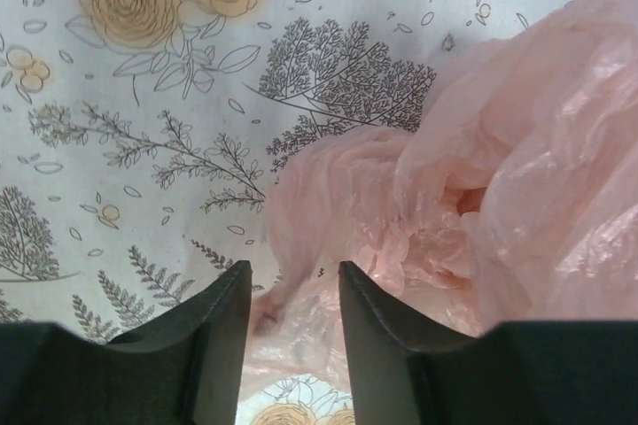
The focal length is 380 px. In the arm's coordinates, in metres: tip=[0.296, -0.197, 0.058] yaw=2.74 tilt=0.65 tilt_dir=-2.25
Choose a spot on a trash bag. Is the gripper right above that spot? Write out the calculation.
Trash bag: pixel (500, 212)
Going straight down, the gripper lands at: (287, 247)
Error right in the image: about 0.044 m
Error up in the image: about 0.032 m
Image right, in the arm's axes = (cos(yaw), sin(yaw)) = (cos(2.74), sin(2.74)) = (-0.920, 0.391)
Image up, in the arm's axes = (-sin(yaw), cos(yaw)) = (-0.391, -0.920)
Move = error right * image right + error up * image up = 0.044 * (-0.920, 0.391) + 0.032 * (-0.391, -0.920) = (-0.053, -0.012) m
Goal = tip + move = (0.296, -0.197) + (-0.053, -0.012) = (0.243, -0.209) m
Length of the move = sqrt((-0.053)^2 + (-0.012)^2) = 0.054 m
Lined up (within 0.02 m)? 0.054 >= 0.02, so no
